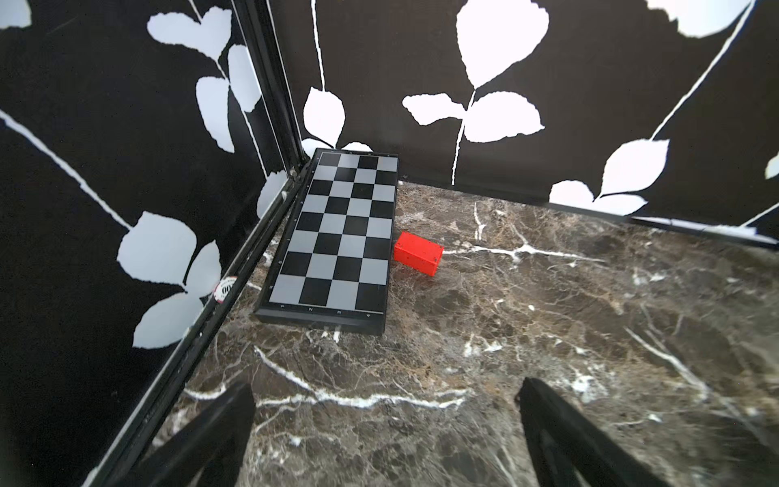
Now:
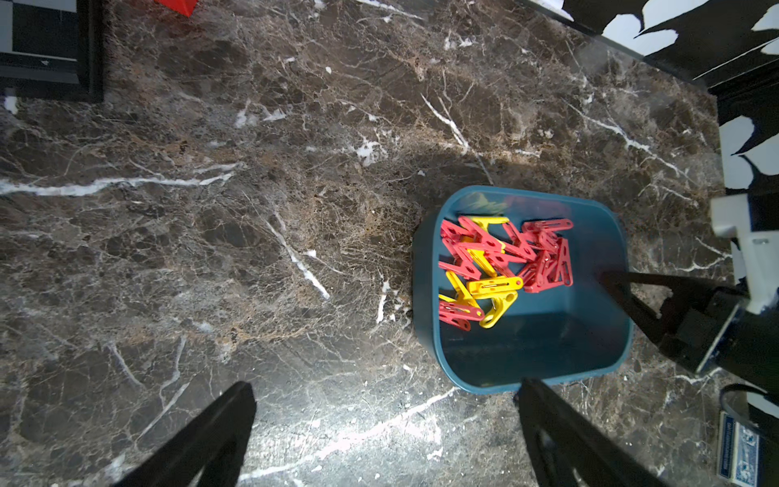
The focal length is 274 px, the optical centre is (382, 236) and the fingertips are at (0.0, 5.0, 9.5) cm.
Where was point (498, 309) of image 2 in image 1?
out of view
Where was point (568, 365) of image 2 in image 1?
out of view
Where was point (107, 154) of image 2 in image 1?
[380, 374]
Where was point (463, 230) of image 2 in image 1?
out of view
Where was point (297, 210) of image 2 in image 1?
[523, 447]
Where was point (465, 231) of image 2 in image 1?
out of view
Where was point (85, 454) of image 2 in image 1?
out of view
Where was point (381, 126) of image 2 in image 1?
[591, 359]
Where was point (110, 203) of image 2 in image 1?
[378, 416]
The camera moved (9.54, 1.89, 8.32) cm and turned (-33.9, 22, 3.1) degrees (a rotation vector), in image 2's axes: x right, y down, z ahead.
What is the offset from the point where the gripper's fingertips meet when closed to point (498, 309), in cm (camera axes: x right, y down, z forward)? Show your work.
In image 1: out of view, so can't triangulate
Estimated depth ≈ 29.8 cm
Right of the camera ≈ 12.6 cm
Down from the camera ≈ 7.5 cm
Offset = (right, down, depth) - fingertips = (12.6, 7.5, 29.8) - (0.0, 5.0, 9.5) = (12.6, 2.5, 20.3) cm
Between the fingers? no
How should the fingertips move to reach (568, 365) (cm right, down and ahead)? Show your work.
In image 1: out of view, so can't triangulate
Estimated depth ≈ 27.1 cm
Right of the camera ≈ 18.5 cm
Down from the camera ≈ 12.0 cm
Offset = (right, down, depth) - fingertips = (18.5, 12.0, 27.1) - (0.0, 5.0, 9.5) = (18.5, 7.0, 17.6) cm
Between the fingers? no
